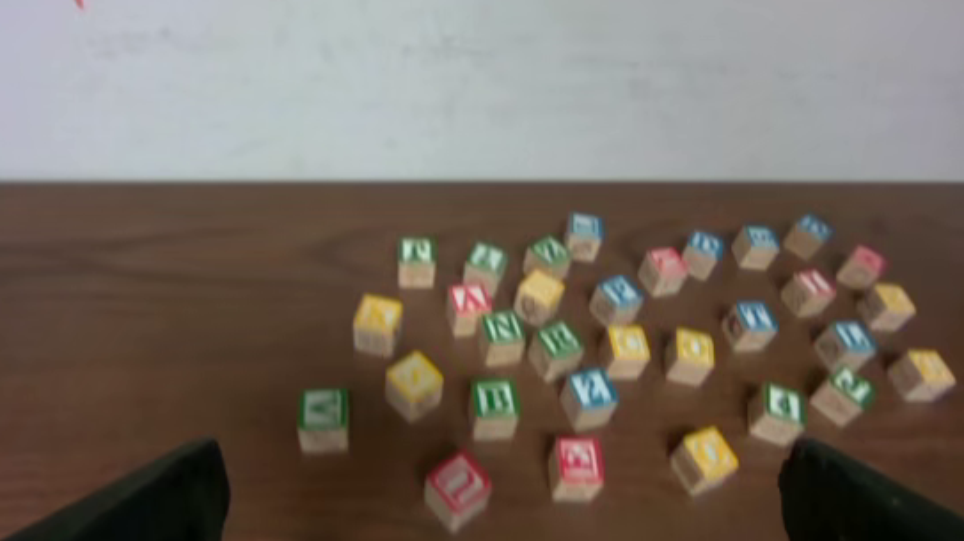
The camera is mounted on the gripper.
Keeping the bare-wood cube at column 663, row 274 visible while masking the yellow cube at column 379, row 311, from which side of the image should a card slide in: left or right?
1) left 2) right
1

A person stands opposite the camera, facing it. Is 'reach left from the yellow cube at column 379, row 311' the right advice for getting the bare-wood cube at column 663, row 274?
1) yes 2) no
1

